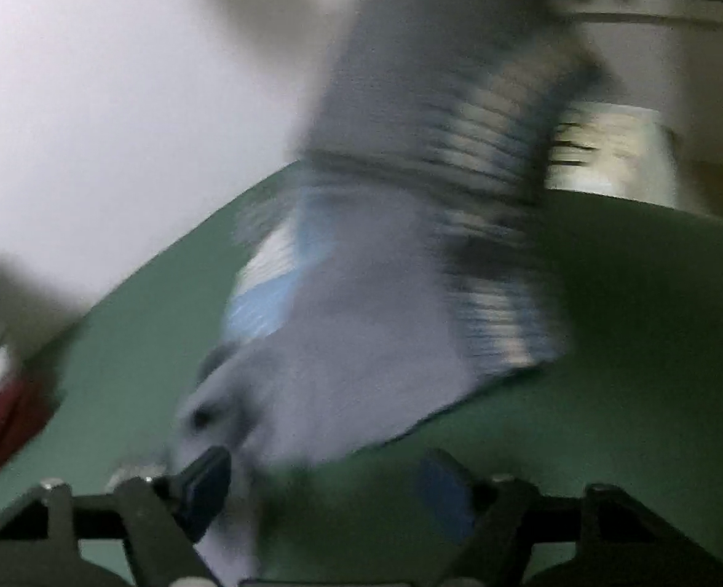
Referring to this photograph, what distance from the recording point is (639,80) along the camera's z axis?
6.506ft

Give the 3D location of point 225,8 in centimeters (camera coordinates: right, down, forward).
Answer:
(-20.6, -46.6, 60.9)

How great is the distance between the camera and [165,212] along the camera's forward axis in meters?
0.617

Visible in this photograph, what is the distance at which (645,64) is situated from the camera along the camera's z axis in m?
1.932

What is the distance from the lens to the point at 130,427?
33.7 cm

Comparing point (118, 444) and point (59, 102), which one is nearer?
point (118, 444)

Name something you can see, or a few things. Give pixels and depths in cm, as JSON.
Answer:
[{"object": "green table", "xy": [653, 318], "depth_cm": 27.4}]

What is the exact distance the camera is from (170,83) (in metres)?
0.580

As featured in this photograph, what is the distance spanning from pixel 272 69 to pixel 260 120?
3.78 inches

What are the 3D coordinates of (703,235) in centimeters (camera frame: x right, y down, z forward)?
(31.6, -6.3, 33.4)

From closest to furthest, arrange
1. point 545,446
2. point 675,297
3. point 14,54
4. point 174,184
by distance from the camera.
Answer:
1. point 545,446
2. point 675,297
3. point 14,54
4. point 174,184

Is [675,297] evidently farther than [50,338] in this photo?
No

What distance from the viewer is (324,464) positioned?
250 millimetres

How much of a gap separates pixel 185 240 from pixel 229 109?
0.717 ft

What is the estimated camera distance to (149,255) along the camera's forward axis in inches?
24.01

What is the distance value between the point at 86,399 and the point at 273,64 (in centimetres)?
59.6

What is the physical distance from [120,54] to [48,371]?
1.465 feet

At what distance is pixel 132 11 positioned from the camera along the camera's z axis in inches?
19.92
